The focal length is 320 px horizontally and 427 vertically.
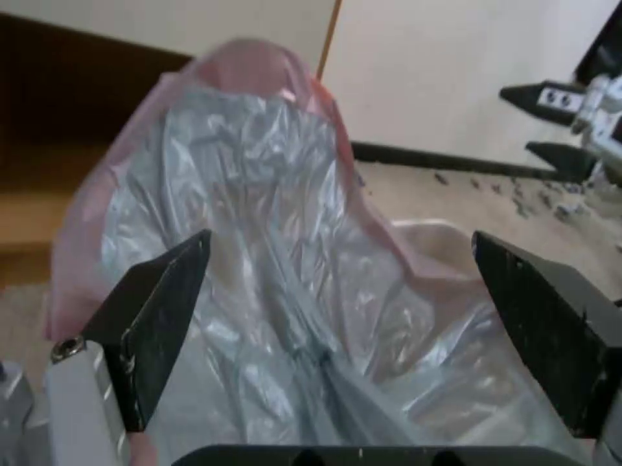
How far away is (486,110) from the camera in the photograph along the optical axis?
1.212 metres

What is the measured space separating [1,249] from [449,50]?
42.66 inches

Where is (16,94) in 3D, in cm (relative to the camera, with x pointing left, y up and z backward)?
(48.5, 16.9, -51.5)

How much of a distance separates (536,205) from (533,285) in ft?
5.480

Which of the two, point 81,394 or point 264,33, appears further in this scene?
point 264,33

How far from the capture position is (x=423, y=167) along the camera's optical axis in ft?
3.978

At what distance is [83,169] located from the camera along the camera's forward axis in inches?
18.74

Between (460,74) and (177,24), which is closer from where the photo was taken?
(177,24)

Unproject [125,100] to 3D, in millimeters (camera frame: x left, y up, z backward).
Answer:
(365, 193, -616)

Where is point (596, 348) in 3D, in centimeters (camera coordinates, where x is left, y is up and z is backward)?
(-6.4, -2.0, -7.0)

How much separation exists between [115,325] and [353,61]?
33.62 inches

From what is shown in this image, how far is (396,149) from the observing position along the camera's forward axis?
1097mm

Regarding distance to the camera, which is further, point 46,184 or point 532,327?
point 46,184

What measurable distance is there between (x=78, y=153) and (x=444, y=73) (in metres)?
0.994

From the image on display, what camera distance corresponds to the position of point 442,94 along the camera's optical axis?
1.056 metres

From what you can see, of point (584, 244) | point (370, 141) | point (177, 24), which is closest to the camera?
point (177, 24)

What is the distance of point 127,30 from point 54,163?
0.262 m

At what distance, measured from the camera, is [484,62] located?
42.21 inches

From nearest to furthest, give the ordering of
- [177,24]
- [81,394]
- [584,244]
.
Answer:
[81,394] → [177,24] → [584,244]

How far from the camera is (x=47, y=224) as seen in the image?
39.7 centimetres

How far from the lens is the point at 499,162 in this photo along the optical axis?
146.5cm

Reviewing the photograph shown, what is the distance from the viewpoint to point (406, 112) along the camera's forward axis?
3.368 ft

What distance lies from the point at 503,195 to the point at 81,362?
1586 mm
